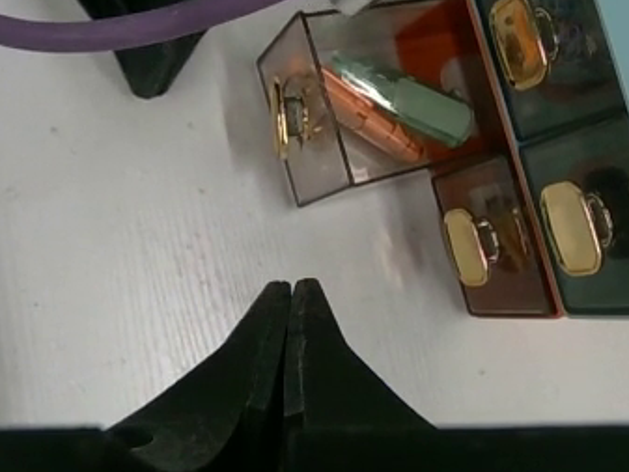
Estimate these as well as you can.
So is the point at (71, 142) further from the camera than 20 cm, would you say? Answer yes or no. yes
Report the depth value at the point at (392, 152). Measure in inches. The camera is 14.7 in from the point at (392, 152).
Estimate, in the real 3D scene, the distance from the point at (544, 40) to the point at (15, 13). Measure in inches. Estimated: 9.3 in.
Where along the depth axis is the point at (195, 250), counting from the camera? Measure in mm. The point at (195, 250) sits about 354 mm away.
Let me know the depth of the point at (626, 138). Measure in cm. The depth is 27.7 cm.
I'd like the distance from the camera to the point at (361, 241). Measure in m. Depth: 0.387 m.
